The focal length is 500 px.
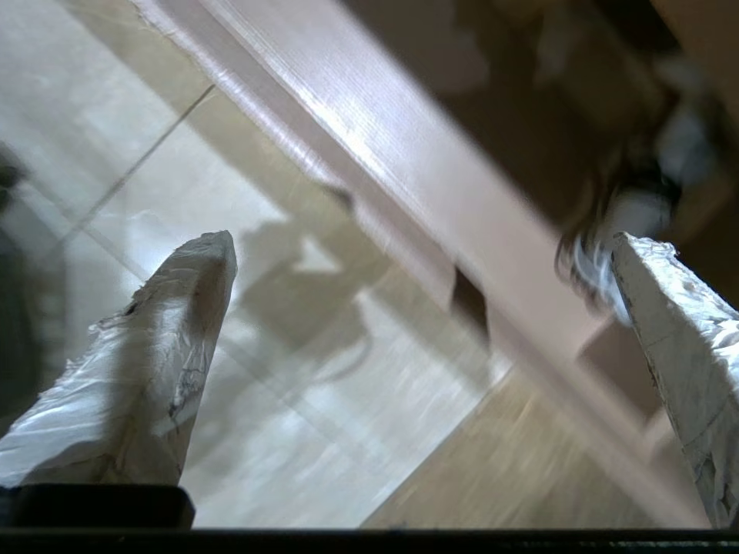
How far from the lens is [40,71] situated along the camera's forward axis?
1.933 ft

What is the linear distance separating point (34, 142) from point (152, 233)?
0.17 m

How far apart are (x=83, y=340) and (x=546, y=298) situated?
0.56 meters

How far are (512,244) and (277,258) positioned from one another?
0.34 metres

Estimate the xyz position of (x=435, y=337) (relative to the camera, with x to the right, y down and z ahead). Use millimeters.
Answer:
(94, 85, 703)

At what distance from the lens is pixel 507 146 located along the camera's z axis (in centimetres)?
40.5

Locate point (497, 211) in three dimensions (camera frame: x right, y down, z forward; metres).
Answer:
(0.107, -0.055, 0.412)

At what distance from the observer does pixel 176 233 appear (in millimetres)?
639

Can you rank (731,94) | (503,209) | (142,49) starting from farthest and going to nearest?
(142,49) > (503,209) > (731,94)

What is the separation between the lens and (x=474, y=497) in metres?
0.60

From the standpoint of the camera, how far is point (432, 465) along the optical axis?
717 millimetres

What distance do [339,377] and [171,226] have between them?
0.29m

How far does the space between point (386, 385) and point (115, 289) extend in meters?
0.38

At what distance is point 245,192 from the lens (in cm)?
64.0

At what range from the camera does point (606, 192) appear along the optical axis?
1.355 ft

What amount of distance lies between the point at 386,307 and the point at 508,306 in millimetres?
280

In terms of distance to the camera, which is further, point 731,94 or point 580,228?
point 580,228

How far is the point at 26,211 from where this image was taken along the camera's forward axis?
61.0 centimetres

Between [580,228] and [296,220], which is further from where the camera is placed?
[296,220]

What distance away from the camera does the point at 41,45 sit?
58.5 centimetres

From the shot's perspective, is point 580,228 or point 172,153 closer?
point 580,228

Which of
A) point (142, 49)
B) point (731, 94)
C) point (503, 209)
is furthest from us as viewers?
point (142, 49)

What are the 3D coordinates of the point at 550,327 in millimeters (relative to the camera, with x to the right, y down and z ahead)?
(158, 44, 430)
